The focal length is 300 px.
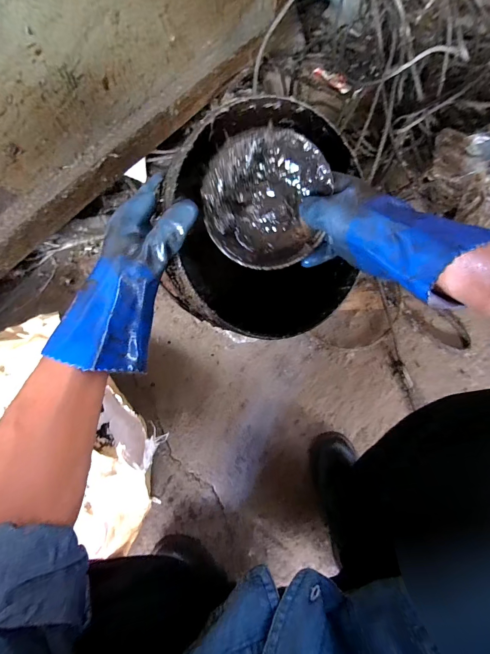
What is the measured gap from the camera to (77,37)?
54.8 cm

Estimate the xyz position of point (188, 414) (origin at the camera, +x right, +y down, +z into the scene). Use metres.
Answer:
(-0.130, 0.200, 0.685)

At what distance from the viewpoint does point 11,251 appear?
0.653 m

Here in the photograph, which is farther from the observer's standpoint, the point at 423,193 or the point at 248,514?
the point at 423,193

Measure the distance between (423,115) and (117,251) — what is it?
1063 mm

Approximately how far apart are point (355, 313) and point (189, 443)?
51.8 centimetres

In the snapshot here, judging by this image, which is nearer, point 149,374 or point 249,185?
point 249,185

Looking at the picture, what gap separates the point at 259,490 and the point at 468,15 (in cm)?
172.8

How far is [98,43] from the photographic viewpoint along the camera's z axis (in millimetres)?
582

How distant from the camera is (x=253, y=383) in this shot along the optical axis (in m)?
0.709

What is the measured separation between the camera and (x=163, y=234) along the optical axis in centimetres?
30.9

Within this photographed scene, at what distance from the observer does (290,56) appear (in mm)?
1037

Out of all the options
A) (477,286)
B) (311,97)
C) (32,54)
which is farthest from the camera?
(311,97)

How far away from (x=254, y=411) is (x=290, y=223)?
457 mm

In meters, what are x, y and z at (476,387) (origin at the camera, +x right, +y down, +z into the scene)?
(0.568, 0.150, 0.734)

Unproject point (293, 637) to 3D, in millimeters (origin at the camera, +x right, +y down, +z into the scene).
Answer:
(32, 201, 194)

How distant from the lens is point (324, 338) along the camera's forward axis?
2.436ft

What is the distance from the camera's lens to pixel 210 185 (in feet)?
1.085

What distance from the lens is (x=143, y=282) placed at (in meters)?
0.314

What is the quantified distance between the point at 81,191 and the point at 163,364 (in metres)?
0.450

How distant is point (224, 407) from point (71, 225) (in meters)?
0.614

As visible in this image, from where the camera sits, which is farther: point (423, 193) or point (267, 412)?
point (423, 193)

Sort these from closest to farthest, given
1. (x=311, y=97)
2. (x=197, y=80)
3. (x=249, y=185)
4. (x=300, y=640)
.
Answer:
(x=300, y=640) → (x=249, y=185) → (x=197, y=80) → (x=311, y=97)
